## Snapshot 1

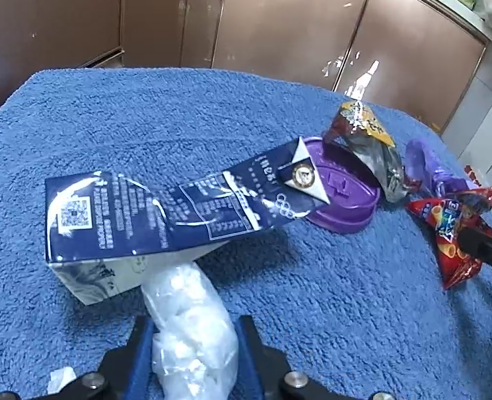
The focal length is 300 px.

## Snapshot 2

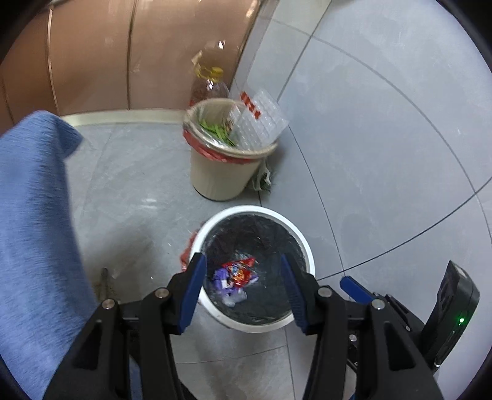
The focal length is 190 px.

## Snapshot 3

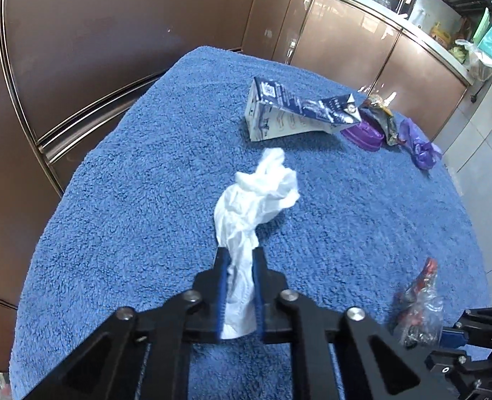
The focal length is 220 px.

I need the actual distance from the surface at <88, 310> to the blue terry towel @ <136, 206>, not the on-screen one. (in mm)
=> Around 80 millimetres
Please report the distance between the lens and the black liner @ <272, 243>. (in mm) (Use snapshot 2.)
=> Around 446 millimetres
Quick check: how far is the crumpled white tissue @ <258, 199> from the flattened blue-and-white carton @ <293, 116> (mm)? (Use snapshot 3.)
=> Around 102 millimetres
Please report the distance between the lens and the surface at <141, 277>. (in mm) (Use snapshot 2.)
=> Around 477 millimetres
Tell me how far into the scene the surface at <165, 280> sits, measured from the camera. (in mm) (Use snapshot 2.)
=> Around 500 millimetres
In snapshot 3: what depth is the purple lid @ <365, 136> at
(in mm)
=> Around 251 millimetres
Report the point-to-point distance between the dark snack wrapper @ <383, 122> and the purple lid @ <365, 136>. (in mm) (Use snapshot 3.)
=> Around 51 millimetres
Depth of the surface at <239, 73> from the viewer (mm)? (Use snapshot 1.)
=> Around 332 millimetres
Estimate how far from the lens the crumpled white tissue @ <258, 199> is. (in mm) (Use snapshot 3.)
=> Around 138 millimetres
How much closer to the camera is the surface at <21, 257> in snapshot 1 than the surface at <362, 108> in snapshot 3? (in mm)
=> 147 millimetres
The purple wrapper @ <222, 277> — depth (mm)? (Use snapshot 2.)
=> Around 471 millimetres
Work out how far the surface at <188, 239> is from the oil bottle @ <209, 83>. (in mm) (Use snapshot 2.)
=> Around 565 millimetres
